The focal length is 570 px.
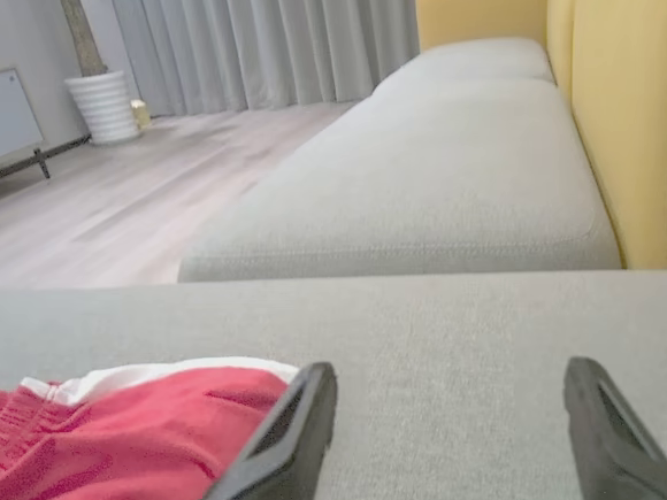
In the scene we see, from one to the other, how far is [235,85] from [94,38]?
2.904ft

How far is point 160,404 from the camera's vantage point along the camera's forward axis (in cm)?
28.1

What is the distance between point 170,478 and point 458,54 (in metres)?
2.26

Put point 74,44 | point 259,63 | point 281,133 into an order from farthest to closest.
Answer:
point 259,63 > point 74,44 > point 281,133

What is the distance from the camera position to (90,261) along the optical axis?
1848 mm

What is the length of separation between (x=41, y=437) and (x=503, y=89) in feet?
4.20

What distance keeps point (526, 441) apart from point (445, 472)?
45 millimetres

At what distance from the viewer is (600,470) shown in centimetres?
7.6

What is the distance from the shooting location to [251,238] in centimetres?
74.7

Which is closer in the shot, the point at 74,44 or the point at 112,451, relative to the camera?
the point at 112,451

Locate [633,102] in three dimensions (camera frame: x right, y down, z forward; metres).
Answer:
(0.347, -0.175, 0.637)

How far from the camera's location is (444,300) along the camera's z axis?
0.43m

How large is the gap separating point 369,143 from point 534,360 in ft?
2.38

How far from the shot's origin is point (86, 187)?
2762 mm

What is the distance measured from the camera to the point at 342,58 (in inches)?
153.60

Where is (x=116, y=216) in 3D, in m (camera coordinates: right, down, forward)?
(-0.761, -0.107, 2.237)

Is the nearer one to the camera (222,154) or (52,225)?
(52,225)

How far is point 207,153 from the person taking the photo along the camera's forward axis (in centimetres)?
306.2

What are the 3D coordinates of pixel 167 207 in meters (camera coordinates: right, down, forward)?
(-0.591, -0.144, 2.250)

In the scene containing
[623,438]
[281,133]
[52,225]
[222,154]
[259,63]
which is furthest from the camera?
[259,63]

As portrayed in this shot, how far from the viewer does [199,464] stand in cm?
25.3

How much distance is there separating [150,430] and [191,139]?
3306 millimetres

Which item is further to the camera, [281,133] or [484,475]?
[281,133]
